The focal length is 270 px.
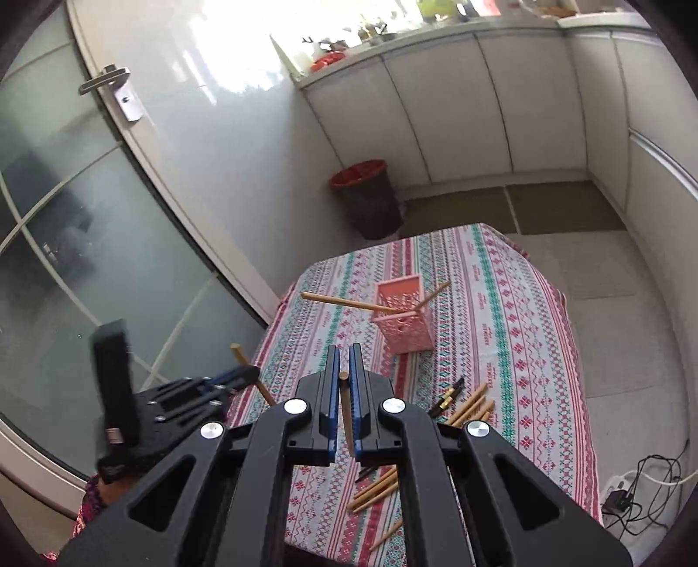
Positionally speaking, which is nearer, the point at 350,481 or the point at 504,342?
the point at 350,481

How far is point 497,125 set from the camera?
2.730ft

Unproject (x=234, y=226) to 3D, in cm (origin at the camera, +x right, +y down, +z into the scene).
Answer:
(-31.4, -17.9, 71.3)

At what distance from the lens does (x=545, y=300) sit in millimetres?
361

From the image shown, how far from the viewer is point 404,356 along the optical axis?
42.3 cm

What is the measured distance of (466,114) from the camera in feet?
2.810

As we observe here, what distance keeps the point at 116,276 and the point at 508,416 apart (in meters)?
0.652

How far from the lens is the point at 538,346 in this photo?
12.55 inches

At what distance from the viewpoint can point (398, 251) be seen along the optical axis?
606 millimetres

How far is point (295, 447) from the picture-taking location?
0.063 m

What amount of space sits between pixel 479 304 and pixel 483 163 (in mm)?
911

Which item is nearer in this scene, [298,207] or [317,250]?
[298,207]

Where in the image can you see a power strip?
(619, 485)

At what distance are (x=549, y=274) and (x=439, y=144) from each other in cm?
72.0

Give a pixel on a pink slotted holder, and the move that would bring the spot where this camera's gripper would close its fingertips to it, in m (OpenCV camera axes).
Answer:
[405,319], offset (0.084, 0.006, 0.239)

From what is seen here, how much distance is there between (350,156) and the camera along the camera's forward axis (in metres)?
1.202

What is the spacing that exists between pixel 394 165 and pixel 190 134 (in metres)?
0.914

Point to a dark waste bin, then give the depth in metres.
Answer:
[369, 199], 1.052 metres

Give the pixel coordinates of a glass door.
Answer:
[109,218]

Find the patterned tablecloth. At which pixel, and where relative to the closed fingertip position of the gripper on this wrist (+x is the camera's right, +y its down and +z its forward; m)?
[515, 332], offset (0.266, 0.031, 0.225)

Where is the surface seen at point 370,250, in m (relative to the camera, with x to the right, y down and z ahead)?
(0.065, -0.094, 0.658)
